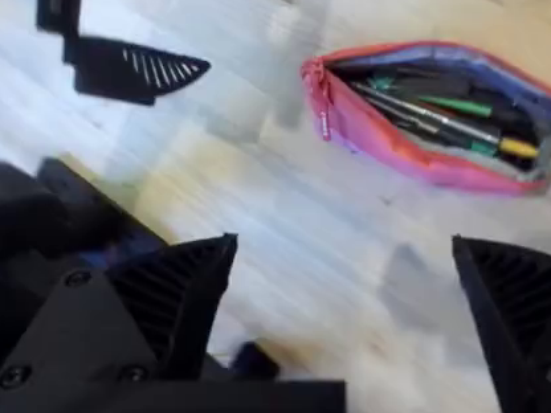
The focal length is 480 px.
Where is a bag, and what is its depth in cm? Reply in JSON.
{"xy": [352, 123], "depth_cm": 40.6}
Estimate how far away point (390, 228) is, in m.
0.46
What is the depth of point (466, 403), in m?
0.44
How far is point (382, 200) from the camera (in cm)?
46.6
